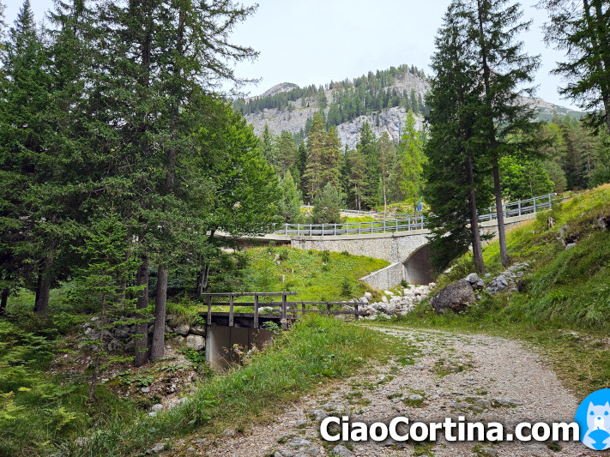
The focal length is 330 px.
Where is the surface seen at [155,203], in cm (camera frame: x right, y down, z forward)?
(-582, -97, 1270)

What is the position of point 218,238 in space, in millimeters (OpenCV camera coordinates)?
(-5528, 660, 20876)

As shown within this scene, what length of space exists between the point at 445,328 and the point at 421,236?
801 inches

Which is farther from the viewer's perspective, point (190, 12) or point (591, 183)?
point (591, 183)

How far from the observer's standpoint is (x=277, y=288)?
24.0m

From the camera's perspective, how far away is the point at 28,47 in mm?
15955

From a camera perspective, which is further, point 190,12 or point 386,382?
point 190,12

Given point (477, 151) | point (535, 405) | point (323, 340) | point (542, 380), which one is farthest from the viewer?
point (477, 151)

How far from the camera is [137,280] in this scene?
13.3m

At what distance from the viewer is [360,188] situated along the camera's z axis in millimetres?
57760

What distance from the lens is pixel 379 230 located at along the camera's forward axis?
35495 millimetres

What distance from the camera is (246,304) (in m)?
14.3

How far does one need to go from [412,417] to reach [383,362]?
3074mm

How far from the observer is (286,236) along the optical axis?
3352 centimetres

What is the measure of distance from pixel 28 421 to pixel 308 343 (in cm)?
631

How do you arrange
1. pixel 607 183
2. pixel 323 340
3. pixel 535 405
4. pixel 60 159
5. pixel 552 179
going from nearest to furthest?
pixel 535 405, pixel 323 340, pixel 60 159, pixel 607 183, pixel 552 179

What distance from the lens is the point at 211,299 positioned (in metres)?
17.0

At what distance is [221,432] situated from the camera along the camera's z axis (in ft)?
13.1

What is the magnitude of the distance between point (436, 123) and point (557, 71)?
18.5 ft

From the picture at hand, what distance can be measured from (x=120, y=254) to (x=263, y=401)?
6.92m

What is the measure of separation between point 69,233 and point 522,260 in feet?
64.7

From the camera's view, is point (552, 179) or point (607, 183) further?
point (552, 179)

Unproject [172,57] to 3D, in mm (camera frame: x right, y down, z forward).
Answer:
(-5244, -6791, 12946)
